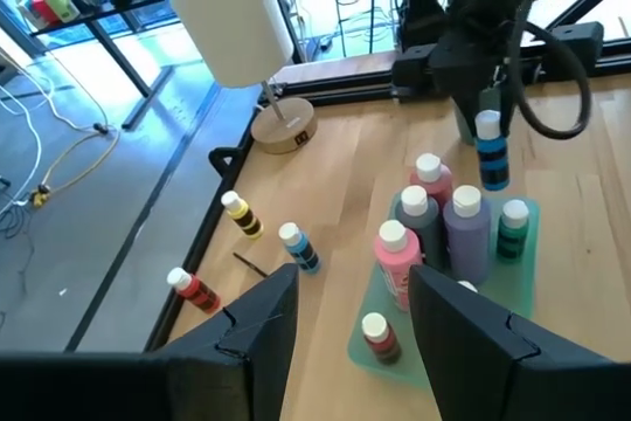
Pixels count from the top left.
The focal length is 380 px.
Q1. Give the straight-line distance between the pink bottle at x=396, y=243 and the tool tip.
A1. 0.29 m

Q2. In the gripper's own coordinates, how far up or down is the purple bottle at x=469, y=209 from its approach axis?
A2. Down: 0.07 m

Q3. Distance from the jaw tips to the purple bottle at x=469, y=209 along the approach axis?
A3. 0.27 m

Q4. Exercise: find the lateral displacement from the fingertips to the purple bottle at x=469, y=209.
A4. Right: 0.14 m

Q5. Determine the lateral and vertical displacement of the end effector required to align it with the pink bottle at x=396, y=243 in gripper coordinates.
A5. Right: 0.07 m, down: 0.11 m

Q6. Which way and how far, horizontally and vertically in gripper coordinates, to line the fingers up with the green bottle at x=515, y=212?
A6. Right: 0.22 m, down: 0.09 m

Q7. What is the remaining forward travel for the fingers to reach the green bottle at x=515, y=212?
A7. 0.31 m

